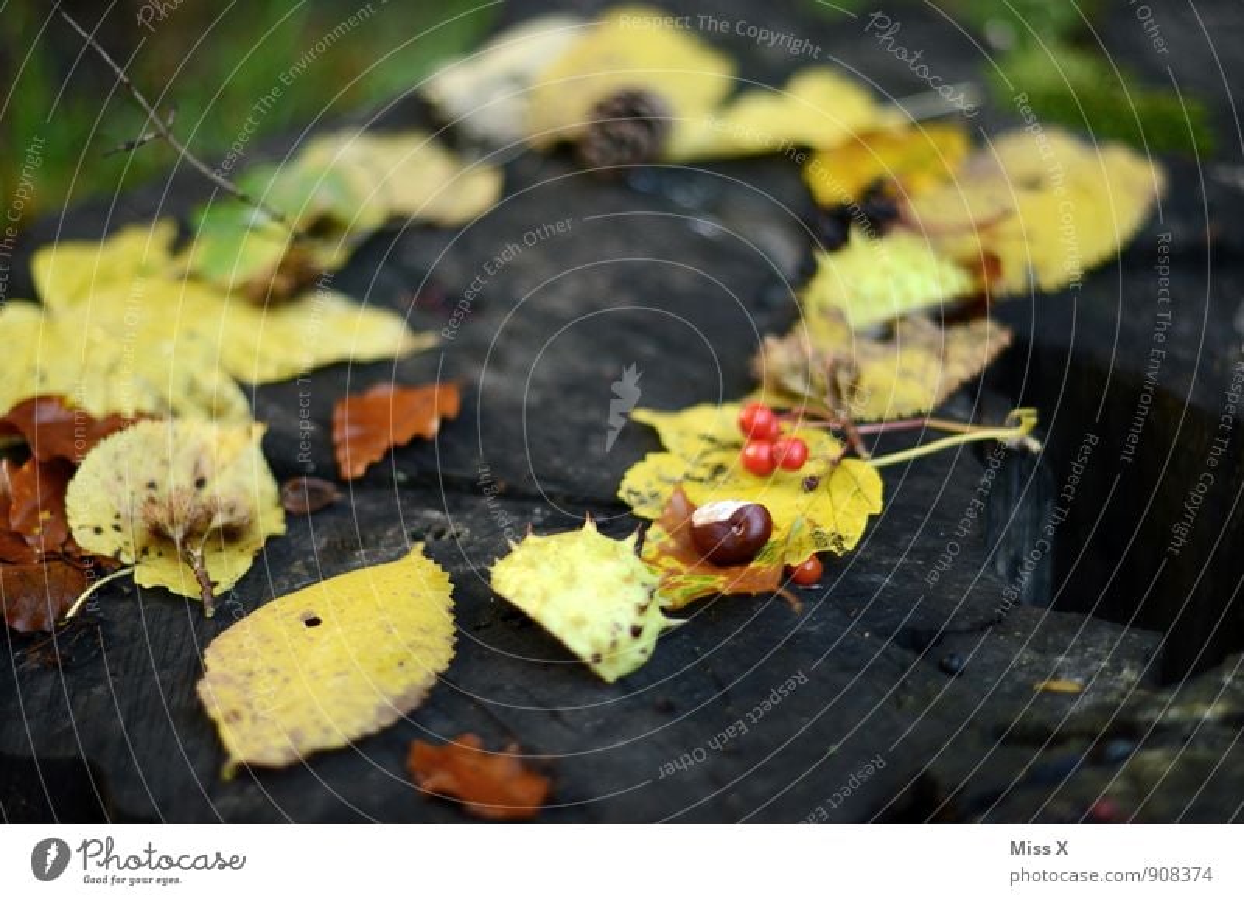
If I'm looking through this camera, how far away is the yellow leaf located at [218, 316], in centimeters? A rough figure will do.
77
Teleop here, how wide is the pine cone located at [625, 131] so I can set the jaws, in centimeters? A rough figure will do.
5
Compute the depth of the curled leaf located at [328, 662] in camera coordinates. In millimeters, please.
623
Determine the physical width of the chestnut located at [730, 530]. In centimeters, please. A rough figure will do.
3
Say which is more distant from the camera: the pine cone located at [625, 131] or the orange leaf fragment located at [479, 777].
pine cone
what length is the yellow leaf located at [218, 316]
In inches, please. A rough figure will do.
6
